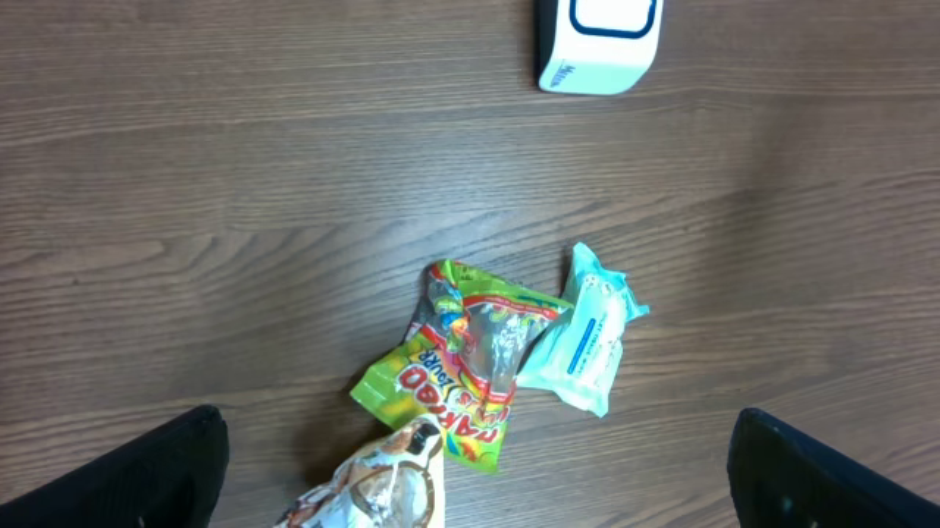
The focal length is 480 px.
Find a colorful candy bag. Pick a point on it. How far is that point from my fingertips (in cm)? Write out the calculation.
Where the fingertips would meet: pixel (468, 434), depth ≈ 9.5 cm
Colorful candy bag: pixel (445, 376), depth ≈ 36.8 cm
Forward = object depth - fingertip depth = 36.8 - 9.5 = 27.3 cm
Right of the fingertips ≈ -2.0 cm
Down from the fingertips ≈ 5.2 cm
Straight-line distance = √(forward² + right² + down²) = √(27.3² + (-2.0)² + 5.2²) = 27.9 cm
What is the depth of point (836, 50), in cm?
50.4
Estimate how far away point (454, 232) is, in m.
0.414
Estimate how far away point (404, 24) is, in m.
0.413
